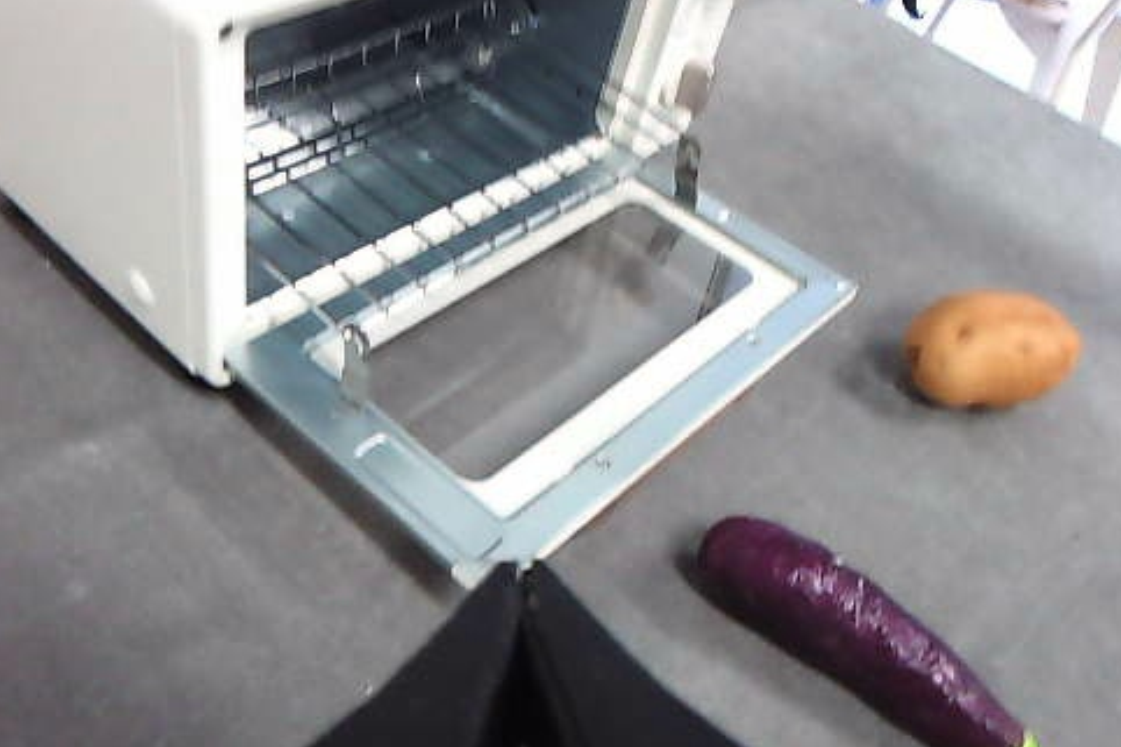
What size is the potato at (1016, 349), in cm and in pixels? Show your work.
Real size ≈ 8.9 cm
Endpoints: (905, 349), (1080, 349)
Size in the image = 1080 - 905 = 175 px
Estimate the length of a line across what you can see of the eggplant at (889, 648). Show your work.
Real size ≈ 4.0 cm
Endpoints: (858, 693), (912, 615)
Size in the image = sqrt((912 - 858)^2 + (693 - 615)^2) = 95 px
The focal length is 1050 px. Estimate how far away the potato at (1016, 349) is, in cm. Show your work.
Distance = focal length * real size / size in the image = 1050 * 8.9 / 175 = 53.4 cm
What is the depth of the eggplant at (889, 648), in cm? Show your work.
Distance = focal length * real size / size in the image = 1050 * 4.0 / 95 = 44.2 cm
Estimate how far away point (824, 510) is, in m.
0.515
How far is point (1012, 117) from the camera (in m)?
0.828
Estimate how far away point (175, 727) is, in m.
0.384
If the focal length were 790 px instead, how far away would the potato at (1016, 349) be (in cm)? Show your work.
Distance = focal length * real size / size in the image = 790 * 8.9 / 175 = 40.2 cm
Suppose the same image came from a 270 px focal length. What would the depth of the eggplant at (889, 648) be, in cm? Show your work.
Distance = focal length * real size / size in the image = 270 * 4.0 / 95 = 11.4 cm
